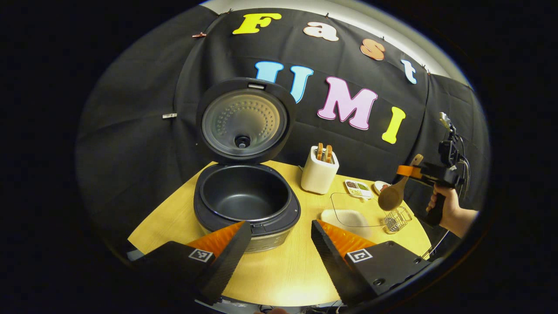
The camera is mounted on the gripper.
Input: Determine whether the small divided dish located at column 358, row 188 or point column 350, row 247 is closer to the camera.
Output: point column 350, row 247
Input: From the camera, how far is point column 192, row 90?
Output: about 62.9 centimeters
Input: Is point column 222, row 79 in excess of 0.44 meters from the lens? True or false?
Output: true
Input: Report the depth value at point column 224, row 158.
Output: about 35.3 centimeters
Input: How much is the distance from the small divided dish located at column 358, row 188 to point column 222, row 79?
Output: about 101.4 centimeters
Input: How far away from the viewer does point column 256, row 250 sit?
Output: about 25.1 centimeters
